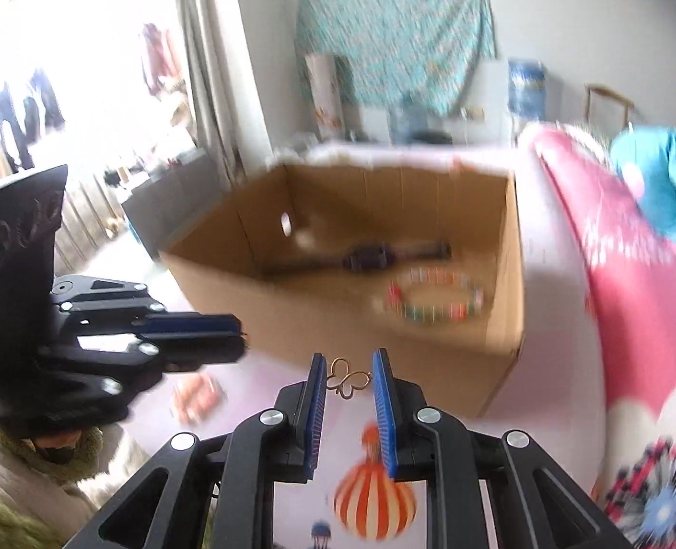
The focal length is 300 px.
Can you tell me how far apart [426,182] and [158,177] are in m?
1.59

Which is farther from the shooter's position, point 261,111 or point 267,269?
point 261,111

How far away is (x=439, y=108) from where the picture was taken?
1744 mm

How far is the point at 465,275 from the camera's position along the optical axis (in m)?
0.33

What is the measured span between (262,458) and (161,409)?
0.27 meters

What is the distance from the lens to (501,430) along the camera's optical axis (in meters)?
0.19

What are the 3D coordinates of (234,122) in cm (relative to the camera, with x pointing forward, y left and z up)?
(177.6, 72.4, 106.4)

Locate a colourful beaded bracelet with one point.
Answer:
(429, 297)

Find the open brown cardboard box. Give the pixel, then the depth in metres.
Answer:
(341, 327), 0.187 metres

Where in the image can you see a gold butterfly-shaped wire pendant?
(348, 381)

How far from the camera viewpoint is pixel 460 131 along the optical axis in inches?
71.05

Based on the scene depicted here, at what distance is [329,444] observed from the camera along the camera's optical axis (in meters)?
0.22

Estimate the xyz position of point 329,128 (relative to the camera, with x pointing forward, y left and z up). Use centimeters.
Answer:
(199.7, 6.9, 108.3)

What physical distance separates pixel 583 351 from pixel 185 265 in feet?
1.28

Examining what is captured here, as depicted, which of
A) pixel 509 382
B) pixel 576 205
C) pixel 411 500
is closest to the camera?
pixel 411 500

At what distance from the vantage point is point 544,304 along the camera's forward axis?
0.888 ft

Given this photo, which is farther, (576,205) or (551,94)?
(551,94)

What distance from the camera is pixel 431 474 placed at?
0.06 metres

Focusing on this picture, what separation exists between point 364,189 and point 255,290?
0.24m

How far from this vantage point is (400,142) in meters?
1.93
